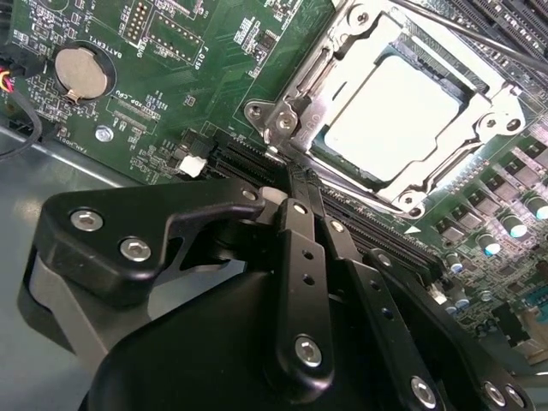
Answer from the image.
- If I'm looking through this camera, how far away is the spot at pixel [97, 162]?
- Depth: 16.2 cm.
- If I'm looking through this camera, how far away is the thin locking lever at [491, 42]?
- Depth: 12.3 cm.
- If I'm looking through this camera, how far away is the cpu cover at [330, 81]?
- Depth: 12.9 cm.
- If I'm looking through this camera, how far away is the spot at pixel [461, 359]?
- Depth: 8.3 cm.
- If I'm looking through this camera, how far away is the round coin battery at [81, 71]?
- Depth: 13.1 cm.
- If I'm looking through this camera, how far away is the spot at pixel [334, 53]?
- Depth: 12.5 cm.
